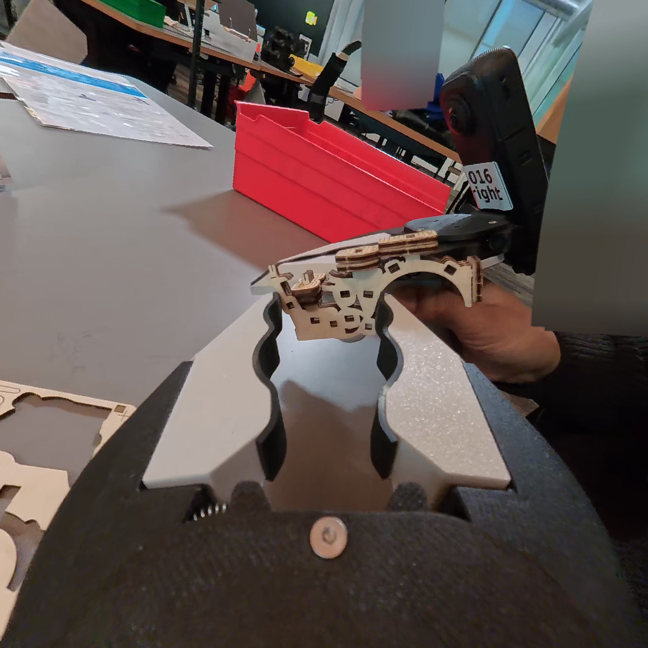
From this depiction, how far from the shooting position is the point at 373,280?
135 mm

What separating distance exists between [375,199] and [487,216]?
19.0 cm

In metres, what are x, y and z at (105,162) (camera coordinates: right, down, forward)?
(-0.247, -0.183, 0.365)

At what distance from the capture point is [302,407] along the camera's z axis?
216 mm

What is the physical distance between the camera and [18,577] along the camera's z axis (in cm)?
11.7

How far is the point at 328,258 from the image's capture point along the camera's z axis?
0.606 ft

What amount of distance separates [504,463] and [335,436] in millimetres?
154

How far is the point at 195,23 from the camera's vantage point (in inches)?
41.02

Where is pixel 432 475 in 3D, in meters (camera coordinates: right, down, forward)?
(0.023, 0.031, 0.064)

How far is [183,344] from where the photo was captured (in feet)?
0.718

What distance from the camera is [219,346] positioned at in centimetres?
9.9

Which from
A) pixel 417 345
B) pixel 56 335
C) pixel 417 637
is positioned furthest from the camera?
pixel 56 335

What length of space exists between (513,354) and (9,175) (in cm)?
41.9

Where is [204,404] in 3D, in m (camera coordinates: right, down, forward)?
(-0.030, 0.020, 0.079)

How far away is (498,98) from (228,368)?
0.183 metres

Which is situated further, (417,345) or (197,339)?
(197,339)

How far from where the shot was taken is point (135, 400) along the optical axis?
179mm

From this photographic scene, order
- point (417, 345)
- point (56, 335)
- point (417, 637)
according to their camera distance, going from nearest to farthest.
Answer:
point (417, 637) → point (417, 345) → point (56, 335)

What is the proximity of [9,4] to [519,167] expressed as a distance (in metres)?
4.354

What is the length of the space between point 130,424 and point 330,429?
0.499 feet

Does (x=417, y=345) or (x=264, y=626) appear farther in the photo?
(x=417, y=345)

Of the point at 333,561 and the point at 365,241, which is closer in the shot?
the point at 333,561

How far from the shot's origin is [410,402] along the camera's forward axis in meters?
0.078
